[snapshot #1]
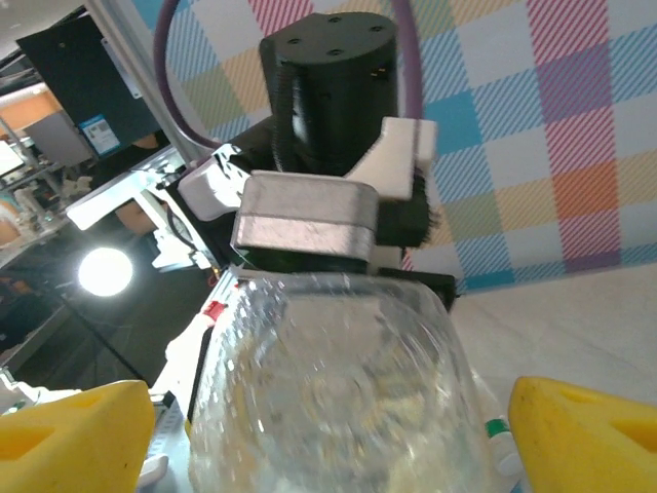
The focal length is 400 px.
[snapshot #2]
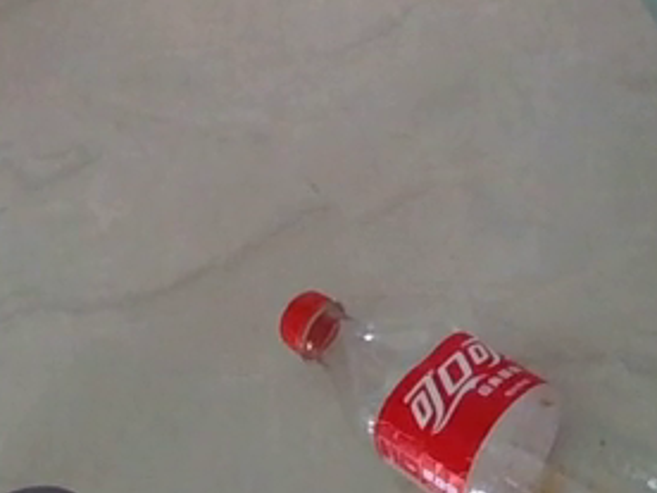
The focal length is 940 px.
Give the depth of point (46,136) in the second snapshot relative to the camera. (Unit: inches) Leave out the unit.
27.3
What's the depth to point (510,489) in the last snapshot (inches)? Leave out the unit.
16.2
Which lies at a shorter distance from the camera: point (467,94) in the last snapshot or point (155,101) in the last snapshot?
point (467,94) in the last snapshot
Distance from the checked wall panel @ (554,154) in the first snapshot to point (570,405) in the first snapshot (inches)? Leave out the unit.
25.4
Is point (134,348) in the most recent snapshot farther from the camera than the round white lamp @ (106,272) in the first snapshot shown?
No
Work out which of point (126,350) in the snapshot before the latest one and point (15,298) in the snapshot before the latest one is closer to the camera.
point (126,350) in the snapshot before the latest one
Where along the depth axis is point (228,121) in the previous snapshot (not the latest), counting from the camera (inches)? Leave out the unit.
27.3
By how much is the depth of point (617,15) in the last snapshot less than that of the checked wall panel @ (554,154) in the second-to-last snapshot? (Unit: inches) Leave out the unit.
4.0
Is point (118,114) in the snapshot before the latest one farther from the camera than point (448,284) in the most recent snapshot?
Yes
